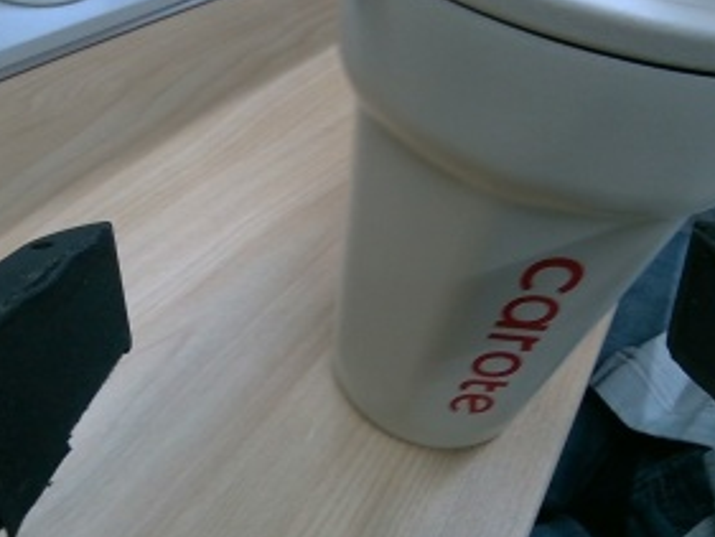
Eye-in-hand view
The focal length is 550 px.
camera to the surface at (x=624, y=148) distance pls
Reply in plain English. Somewhere near 3.2 inches.
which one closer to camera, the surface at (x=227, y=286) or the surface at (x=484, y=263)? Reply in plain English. The nearer one is the surface at (x=484, y=263).
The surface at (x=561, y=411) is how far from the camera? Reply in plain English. Approximately 7.4 inches.
